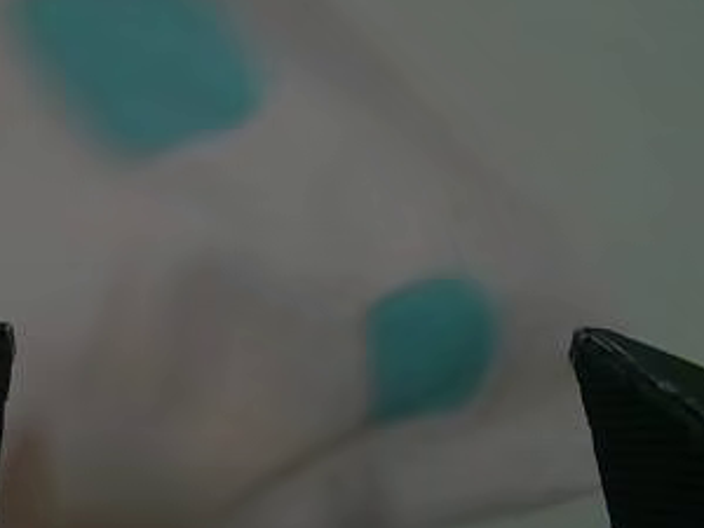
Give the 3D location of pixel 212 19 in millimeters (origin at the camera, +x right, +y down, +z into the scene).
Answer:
(-33, -56, 212)

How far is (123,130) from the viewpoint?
0.623 ft

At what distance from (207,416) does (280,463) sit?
0.090 ft

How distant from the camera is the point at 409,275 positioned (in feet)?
0.694

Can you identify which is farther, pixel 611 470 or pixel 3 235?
pixel 3 235

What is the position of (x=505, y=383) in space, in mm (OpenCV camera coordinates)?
(36, 29, 237)

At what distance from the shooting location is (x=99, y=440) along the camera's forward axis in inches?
7.20

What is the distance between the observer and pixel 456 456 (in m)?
0.250

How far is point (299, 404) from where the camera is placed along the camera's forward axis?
0.683 ft

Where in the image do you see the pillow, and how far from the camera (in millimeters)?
[167, 217], 187 millimeters

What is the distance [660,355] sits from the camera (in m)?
0.108

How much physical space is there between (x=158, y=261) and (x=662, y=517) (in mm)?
115

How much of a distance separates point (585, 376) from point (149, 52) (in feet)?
0.415

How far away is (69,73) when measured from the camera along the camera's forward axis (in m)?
0.191

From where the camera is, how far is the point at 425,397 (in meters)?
0.226

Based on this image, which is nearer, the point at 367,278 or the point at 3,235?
the point at 3,235

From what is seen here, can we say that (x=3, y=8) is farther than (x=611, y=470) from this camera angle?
Yes
